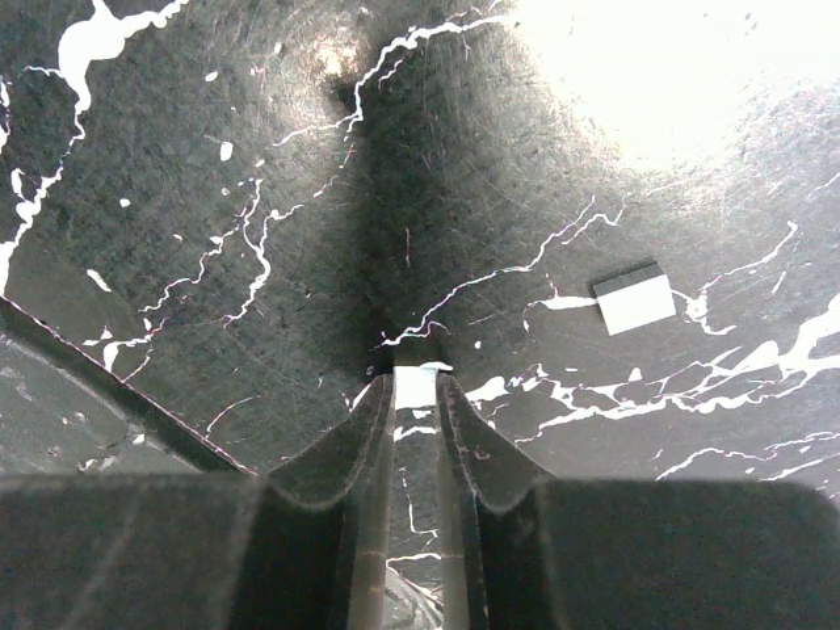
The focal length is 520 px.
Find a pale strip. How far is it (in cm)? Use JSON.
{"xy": [634, 298], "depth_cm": 12.5}
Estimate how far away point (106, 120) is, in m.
0.11
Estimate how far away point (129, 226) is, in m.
0.12
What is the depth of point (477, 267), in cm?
12.8
